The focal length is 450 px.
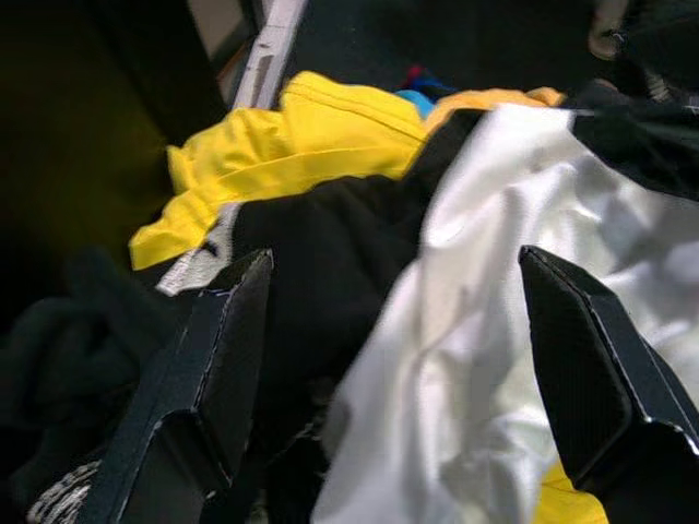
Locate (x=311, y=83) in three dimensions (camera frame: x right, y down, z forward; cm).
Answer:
(-2.4, -10.3, 26.2)

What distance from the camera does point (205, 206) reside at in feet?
0.841

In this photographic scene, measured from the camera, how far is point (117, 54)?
0.235 metres

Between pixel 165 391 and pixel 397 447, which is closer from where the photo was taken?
pixel 165 391

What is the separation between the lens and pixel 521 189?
146 millimetres

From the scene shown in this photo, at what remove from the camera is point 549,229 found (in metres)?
0.140

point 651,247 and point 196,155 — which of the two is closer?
point 651,247

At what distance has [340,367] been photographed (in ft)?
0.466

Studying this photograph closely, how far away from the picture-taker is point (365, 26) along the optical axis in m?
1.071

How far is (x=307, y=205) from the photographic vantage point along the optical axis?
0.156 m

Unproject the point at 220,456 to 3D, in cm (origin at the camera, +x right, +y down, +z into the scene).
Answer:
(-2.2, 3.2, 7.3)

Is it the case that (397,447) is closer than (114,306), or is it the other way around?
(397,447)

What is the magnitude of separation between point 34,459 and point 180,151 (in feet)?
0.614

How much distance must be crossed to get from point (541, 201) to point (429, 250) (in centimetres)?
3.8

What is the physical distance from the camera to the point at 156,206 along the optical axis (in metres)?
0.285

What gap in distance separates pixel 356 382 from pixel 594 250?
0.086 metres

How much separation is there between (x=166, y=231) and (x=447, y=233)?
17.4 centimetres

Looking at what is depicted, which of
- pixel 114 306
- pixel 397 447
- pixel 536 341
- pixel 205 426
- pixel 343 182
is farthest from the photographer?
pixel 343 182

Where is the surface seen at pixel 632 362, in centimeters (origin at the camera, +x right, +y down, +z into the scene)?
(4.4, 1.6, 7.1)

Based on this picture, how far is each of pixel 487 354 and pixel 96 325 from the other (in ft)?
0.426

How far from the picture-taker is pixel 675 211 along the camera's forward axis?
0.470 feet

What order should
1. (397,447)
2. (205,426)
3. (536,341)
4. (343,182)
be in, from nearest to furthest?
(205,426)
(536,341)
(397,447)
(343,182)
